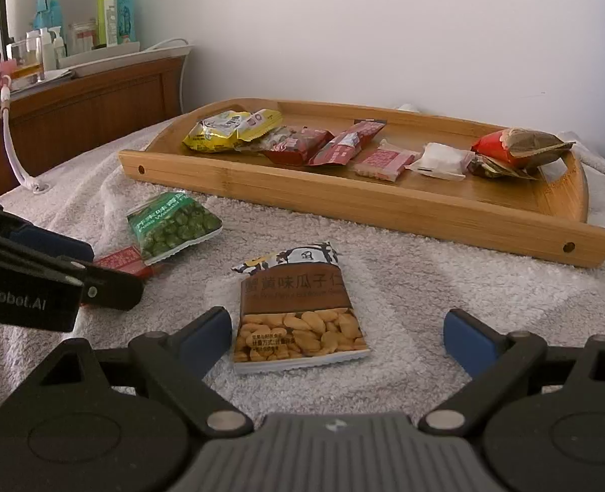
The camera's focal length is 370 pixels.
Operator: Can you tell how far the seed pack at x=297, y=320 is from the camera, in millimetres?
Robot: 154 mm
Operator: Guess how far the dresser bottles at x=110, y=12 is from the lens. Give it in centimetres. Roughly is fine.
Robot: 63 cm
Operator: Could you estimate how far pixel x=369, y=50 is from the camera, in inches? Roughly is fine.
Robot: 23 in
